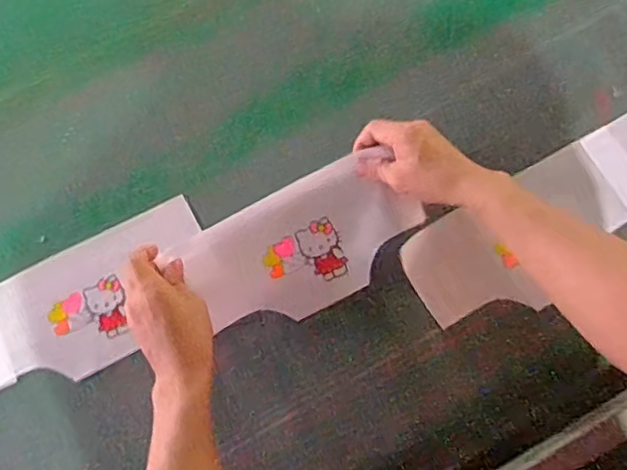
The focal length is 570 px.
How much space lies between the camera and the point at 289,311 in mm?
600

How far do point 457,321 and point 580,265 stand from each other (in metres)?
0.17

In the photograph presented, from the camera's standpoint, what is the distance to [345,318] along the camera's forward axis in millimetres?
607

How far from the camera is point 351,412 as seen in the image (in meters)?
0.59

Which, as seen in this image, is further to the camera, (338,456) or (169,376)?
(338,456)

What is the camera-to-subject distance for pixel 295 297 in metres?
0.60

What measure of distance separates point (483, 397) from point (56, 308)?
1.533ft

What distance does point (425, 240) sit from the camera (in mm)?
612

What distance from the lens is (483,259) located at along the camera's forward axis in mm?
605

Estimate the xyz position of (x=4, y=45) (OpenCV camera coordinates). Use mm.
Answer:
(-440, -270, 795)

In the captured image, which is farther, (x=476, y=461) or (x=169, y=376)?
(x=476, y=461)

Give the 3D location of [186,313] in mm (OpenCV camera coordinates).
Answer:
(-117, 73, 518)

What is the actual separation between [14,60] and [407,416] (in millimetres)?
721

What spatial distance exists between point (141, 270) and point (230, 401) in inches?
6.27

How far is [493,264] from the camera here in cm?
60.3

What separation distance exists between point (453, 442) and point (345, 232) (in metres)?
0.24

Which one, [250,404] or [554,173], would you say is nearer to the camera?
[250,404]

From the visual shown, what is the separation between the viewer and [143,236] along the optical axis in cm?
62.4

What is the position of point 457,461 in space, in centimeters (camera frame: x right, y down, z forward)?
(14.6, 23.0, 57.7)

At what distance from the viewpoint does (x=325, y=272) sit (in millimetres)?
607

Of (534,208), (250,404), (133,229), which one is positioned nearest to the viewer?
(534,208)

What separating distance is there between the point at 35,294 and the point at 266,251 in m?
0.26

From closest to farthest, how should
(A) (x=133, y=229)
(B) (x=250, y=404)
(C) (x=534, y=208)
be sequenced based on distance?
(C) (x=534, y=208) → (B) (x=250, y=404) → (A) (x=133, y=229)
